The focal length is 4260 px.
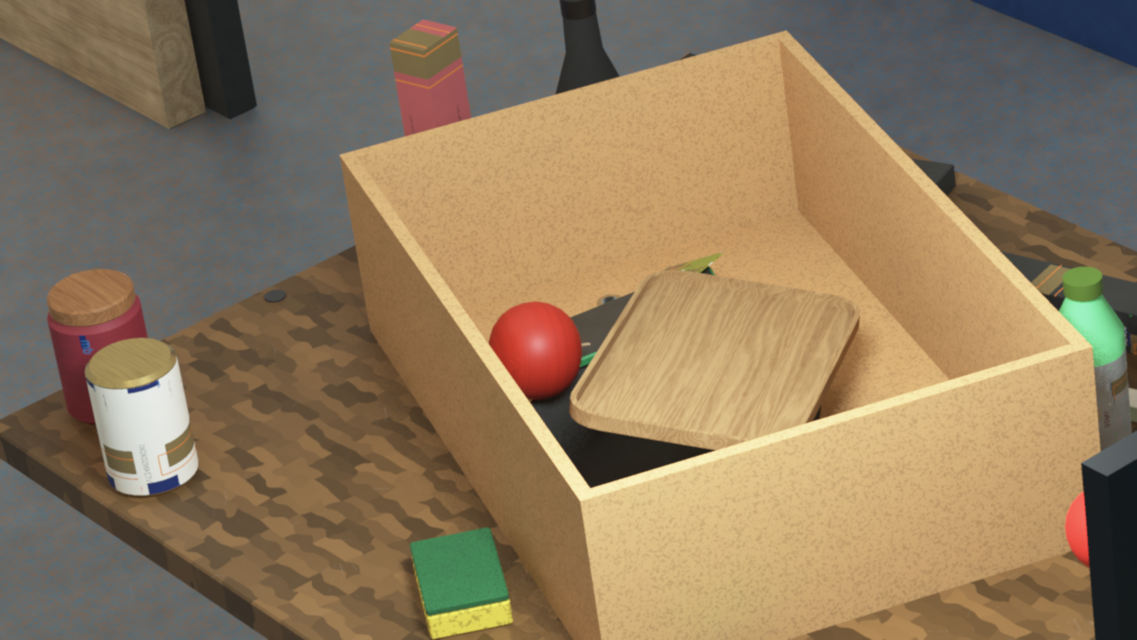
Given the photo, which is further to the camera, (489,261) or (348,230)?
(348,230)

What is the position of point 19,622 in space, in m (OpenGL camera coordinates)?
(-0.608, -0.336, -4.726)

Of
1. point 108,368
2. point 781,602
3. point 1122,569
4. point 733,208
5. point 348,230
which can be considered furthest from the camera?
point 348,230

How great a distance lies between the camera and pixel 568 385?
3.37 metres

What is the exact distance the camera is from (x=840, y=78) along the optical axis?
559.0cm

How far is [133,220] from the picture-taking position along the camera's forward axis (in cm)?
550.3

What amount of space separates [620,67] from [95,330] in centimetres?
229.2

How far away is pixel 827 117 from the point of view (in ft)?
11.58

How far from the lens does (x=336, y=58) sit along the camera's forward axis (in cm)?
583.0

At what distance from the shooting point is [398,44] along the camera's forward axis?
3.65 metres

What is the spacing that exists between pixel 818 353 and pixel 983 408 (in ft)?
0.81

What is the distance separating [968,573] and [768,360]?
254 millimetres

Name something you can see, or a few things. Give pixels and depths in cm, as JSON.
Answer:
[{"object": "coin", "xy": [274, 296], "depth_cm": 367.6}, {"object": "sponge", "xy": [460, 583], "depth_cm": 320.8}]

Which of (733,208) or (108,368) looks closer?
(108,368)

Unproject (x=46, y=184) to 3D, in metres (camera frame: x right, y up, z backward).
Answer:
(-0.688, 0.178, -5.620)

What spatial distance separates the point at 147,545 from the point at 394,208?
1.210 feet

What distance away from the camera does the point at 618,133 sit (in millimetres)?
3589

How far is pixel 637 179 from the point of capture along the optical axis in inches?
142.35
